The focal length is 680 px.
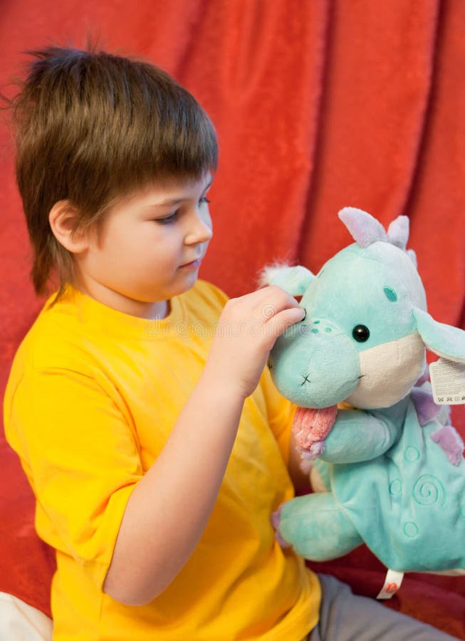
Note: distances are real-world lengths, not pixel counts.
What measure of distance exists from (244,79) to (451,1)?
0.38 meters

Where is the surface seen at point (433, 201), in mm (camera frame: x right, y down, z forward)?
(351, -207, 1197)

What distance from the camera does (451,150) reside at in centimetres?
119

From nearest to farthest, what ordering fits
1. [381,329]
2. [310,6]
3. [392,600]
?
[381,329], [392,600], [310,6]

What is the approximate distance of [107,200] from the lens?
0.74 metres

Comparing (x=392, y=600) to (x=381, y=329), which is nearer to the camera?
(x=381, y=329)

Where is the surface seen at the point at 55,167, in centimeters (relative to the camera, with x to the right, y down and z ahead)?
(-20, -17, 76)

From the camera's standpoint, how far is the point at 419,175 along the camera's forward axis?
1.21 metres

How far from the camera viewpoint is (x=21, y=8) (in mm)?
1119

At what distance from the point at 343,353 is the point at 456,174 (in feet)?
2.25

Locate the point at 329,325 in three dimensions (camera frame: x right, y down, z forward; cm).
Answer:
(9, 0, 64)

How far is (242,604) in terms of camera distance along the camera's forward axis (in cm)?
77

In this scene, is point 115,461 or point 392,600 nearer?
point 115,461

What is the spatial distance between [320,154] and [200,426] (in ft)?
2.32

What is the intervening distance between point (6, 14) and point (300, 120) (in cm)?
51

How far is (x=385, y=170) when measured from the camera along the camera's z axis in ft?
3.87

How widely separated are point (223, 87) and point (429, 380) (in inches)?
26.6

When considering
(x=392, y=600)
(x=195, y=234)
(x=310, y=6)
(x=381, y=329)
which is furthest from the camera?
(x=310, y=6)

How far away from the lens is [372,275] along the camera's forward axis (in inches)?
25.3

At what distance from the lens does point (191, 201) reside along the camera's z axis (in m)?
0.76

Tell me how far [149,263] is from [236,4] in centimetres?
66

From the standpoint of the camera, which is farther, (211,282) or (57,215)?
(211,282)

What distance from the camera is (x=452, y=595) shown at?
95 cm
